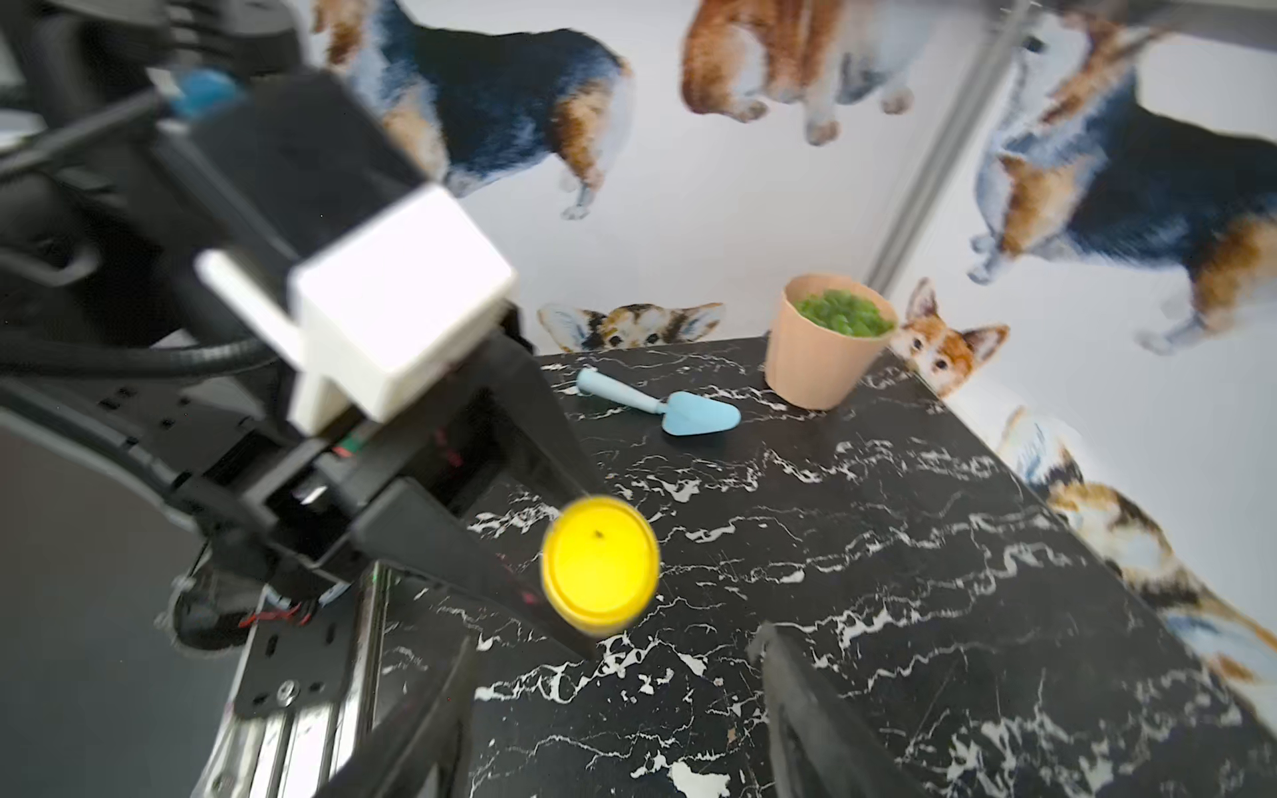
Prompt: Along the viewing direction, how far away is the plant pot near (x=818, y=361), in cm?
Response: It's roughly 51.2 centimetres from the lens.

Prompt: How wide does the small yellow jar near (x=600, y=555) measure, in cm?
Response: 3.3 centimetres wide.

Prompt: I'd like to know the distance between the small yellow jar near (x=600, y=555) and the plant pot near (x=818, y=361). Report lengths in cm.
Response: I'd say 46.2 centimetres.

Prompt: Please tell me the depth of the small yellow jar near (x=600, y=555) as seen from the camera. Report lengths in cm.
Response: The small yellow jar near (x=600, y=555) sits about 12.2 centimetres away.

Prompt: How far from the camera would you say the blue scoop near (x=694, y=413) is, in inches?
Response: It's 21.0 inches away.

